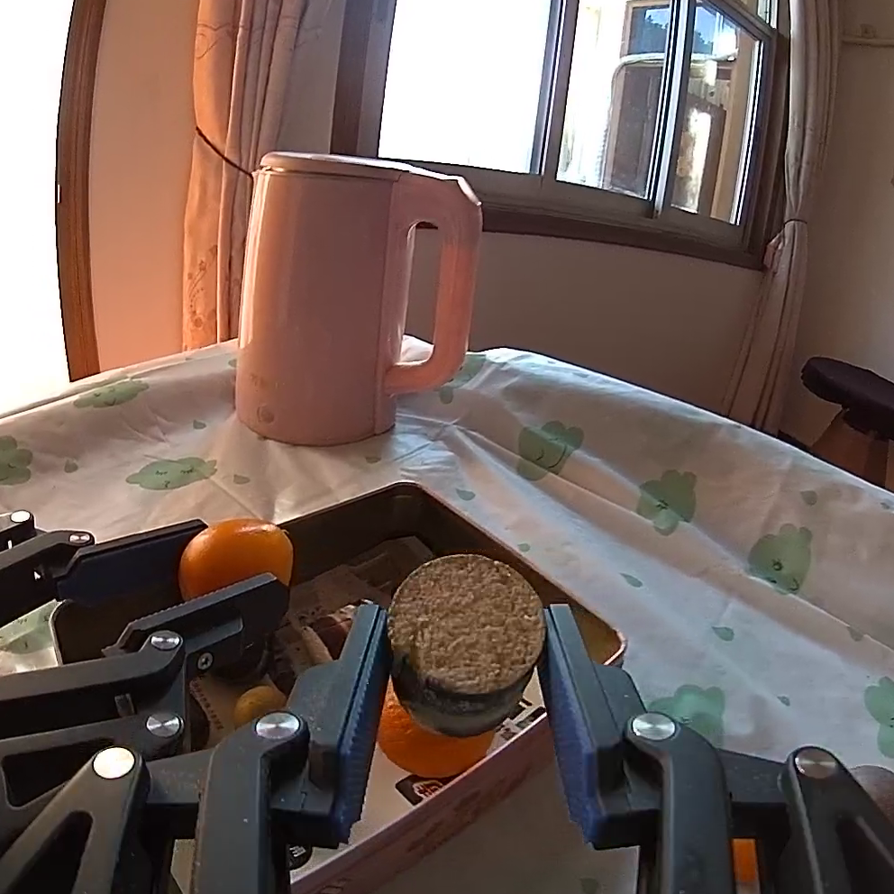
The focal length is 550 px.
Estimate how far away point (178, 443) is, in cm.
39.0
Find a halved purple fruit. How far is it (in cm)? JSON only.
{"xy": [467, 642], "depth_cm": 10.6}
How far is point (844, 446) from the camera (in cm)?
164.1
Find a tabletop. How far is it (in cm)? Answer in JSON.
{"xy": [769, 570], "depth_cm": 32.5}
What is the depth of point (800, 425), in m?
2.104
